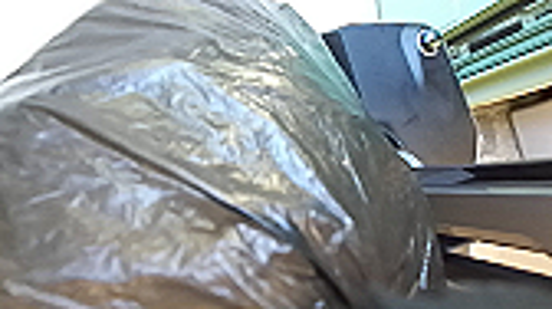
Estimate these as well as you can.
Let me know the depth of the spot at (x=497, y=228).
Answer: 166 millimeters
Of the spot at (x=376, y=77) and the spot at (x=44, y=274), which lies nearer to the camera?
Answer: The spot at (x=44, y=274)
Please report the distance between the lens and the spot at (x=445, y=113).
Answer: 585 millimeters
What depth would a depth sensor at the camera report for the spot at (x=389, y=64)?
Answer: 566 millimeters
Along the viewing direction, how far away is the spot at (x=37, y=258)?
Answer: 82 millimeters
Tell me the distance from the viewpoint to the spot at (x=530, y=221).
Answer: 152 millimeters
